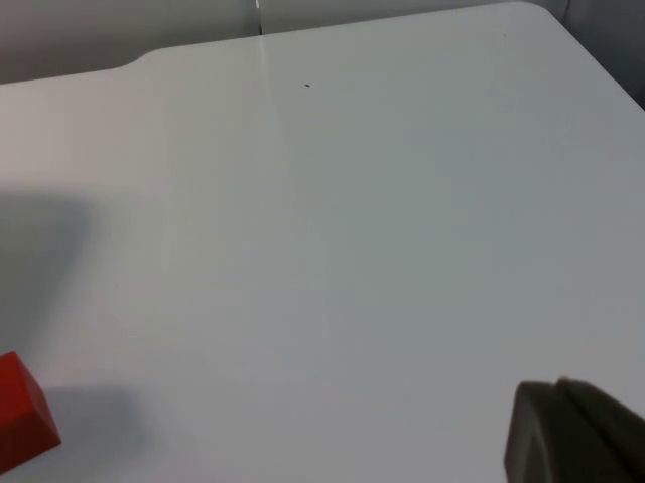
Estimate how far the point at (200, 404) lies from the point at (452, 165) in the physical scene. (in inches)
Approx. 12.6 inches
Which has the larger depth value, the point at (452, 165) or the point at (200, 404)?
The point at (452, 165)
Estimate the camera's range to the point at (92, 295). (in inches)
Approx. 19.1 inches
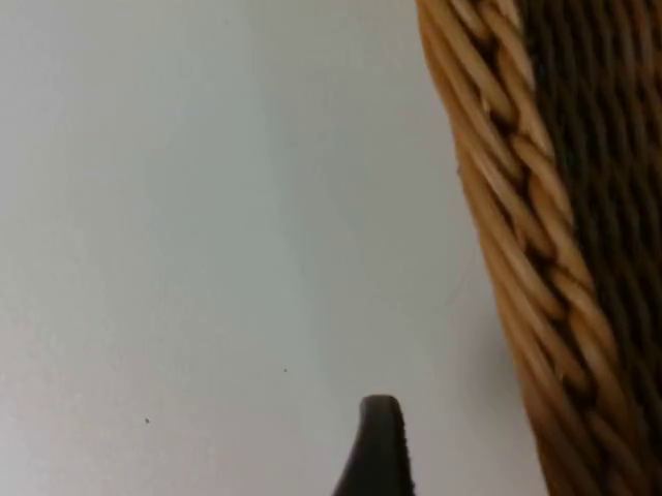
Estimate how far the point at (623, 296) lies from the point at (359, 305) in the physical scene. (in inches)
Approx. 2.6 inches
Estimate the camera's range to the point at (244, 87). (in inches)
Approx. 6.8 inches
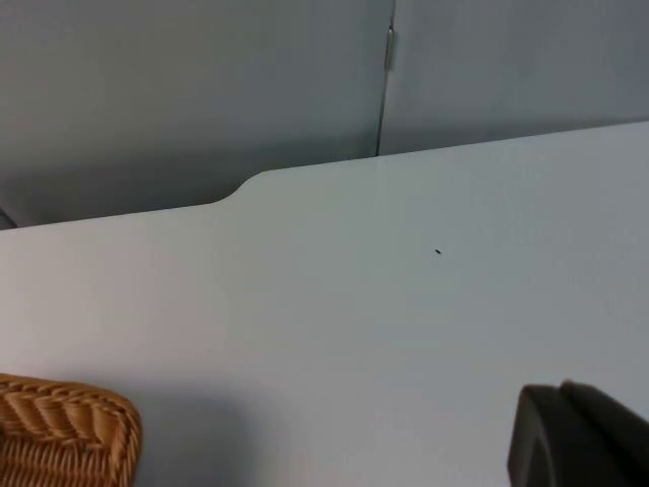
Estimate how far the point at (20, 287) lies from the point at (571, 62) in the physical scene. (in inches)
Approx. 21.2 inches
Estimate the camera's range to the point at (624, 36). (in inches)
Approx. 21.4 inches
